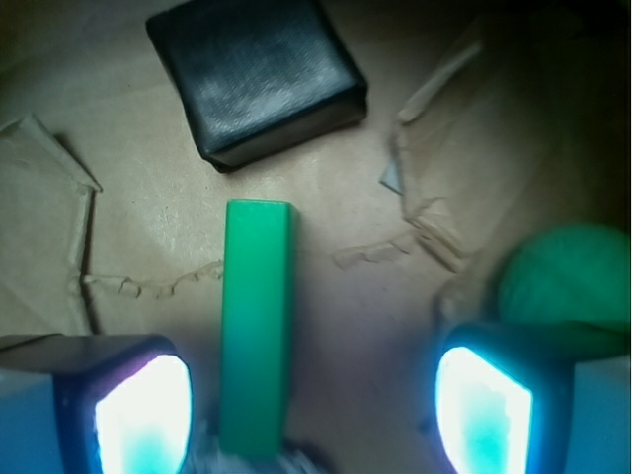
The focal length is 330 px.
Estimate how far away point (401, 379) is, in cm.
10.1
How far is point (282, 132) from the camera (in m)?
0.085
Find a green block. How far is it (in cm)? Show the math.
Pixel: (258, 306)
Opposite edges: (222, 328), (289, 331)
Apparent size = sqrt((289 - 222)^2 + (331 - 328)^2) = 67 px
Actual size: about 1.6 cm
Distance from the camera = focal length * actual size / apparent size = 330 * 1.6 / 67 = 7.9 cm
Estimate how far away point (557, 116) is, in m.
0.093
